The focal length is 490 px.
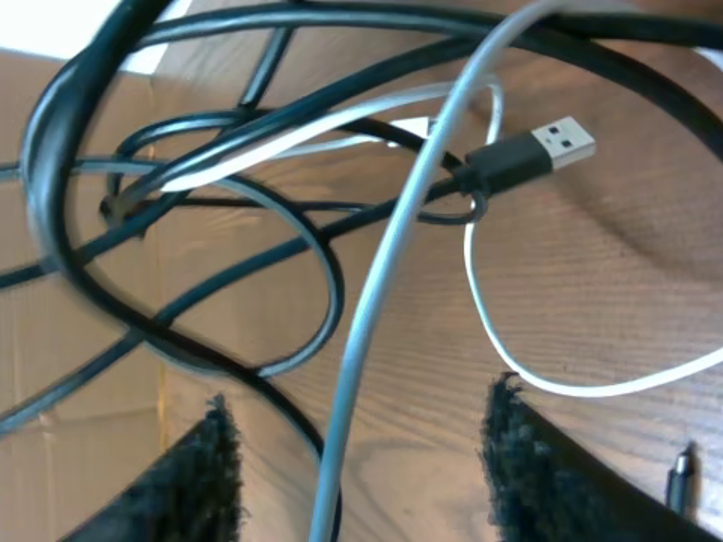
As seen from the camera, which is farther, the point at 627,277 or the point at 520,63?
the point at 520,63

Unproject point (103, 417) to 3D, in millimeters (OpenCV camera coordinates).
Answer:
(-437, 248, 807)

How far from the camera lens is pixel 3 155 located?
0.75 m

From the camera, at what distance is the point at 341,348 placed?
0.38 m

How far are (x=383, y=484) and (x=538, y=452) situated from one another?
11.40 inches

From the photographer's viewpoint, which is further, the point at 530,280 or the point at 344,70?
the point at 344,70

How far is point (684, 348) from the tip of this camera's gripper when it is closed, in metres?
0.15

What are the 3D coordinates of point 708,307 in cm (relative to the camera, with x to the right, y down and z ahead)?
(12.6, 1.3, 18.0)

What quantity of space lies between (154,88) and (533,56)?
0.78 m

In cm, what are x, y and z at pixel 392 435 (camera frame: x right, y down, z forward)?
(2.0, 11.1, 32.9)

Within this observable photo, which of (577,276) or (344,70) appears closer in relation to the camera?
(577,276)

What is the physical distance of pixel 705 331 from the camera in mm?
181

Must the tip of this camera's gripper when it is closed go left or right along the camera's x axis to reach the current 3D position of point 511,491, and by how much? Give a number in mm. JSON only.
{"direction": "right", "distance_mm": 25}

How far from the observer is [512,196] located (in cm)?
24.6

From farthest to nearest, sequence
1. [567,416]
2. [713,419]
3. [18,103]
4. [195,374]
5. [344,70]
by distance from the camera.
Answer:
[18,103] → [195,374] → [344,70] → [567,416] → [713,419]

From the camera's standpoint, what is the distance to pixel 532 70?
0.773ft

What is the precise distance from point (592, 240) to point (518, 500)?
6.70 inches

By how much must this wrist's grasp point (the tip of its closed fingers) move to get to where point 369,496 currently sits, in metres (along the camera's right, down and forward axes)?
(0.009, 0.128, 0.257)

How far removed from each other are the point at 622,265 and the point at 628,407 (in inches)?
2.30

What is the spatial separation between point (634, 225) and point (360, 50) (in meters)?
0.23

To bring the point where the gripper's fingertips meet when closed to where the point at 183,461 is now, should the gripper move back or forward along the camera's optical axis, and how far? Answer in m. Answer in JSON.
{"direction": "back", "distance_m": 0.019}

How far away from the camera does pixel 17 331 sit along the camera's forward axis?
74.7 centimetres

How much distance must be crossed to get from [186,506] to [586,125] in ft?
0.70

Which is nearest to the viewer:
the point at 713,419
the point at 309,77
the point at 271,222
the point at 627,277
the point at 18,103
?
the point at 713,419

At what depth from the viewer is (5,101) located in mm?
754

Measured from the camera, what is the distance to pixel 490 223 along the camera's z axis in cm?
25.8

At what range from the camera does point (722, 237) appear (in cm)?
17.6
